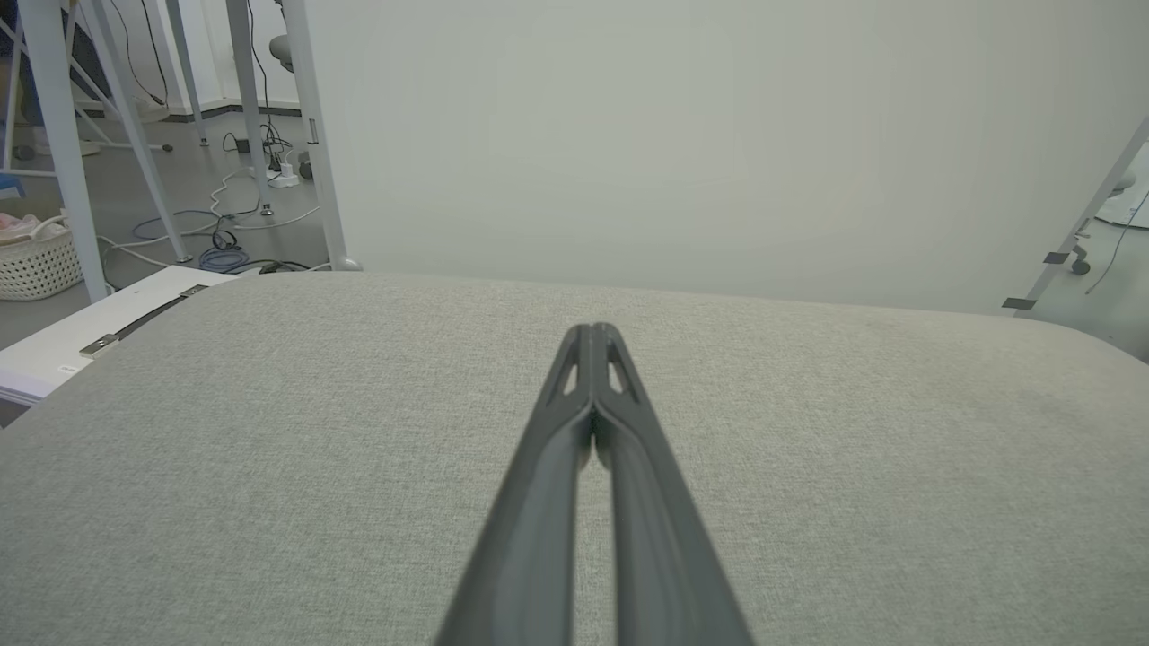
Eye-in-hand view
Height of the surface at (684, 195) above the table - 0.025 meters
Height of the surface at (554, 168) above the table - 0.048 meters
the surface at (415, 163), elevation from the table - 0.039 meters
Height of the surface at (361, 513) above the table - 0.000 meters
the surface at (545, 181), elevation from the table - 0.028 meters
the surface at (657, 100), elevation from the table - 0.148 meters
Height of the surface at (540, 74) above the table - 0.168 meters
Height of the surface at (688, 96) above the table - 0.157 meters
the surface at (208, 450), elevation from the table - 0.000 meters
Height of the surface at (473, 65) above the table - 0.172 meters
